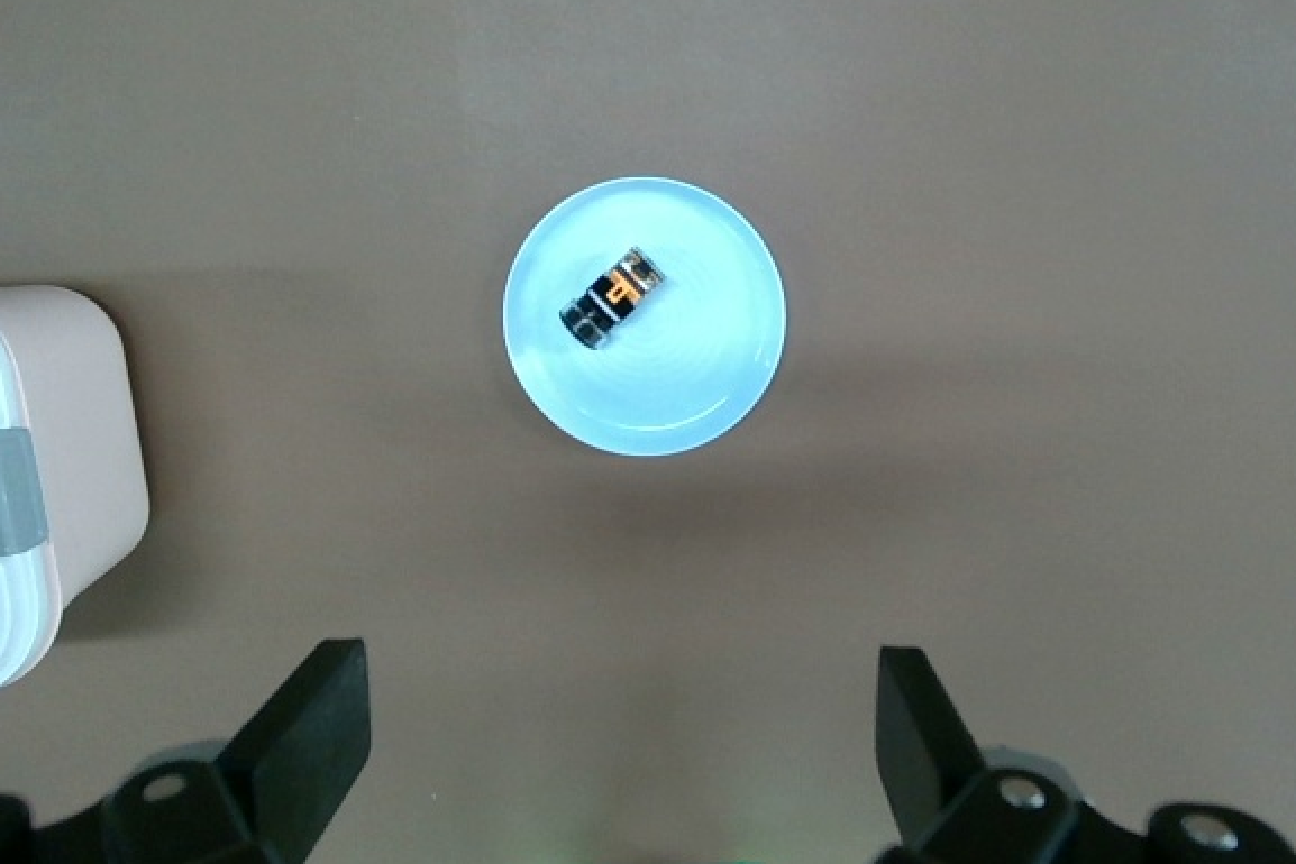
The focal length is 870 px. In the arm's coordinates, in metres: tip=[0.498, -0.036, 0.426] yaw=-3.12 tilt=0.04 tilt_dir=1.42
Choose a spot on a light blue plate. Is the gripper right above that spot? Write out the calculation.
Light blue plate: at (686, 369)
Where the gripper would land: (670, 343)
Gap right in the picture: about 0.010 m
Gap up in the picture: about -0.018 m
Picture right, in the arm's axes = (cos(yaw), sin(yaw)) = (cos(-3.12), sin(-3.12)) = (-1.000, -0.022)
Picture up, in the arm's axes = (-sin(yaw), cos(yaw)) = (0.022, -1.000)
Move = gap right * picture right + gap up * picture up = 0.010 * (-1.000, -0.022) + (-0.018) * (0.022, -1.000) = (-0.010, 0.018) m
Target = tip + move = (0.498, -0.036) + (-0.010, 0.018) = (0.488, -0.018) m
Length of the move = sqrt((-0.010)^2 + 0.018^2) = 0.021 m
Lined up (within 0.02 m)? 0.021 >= 0.02, so no
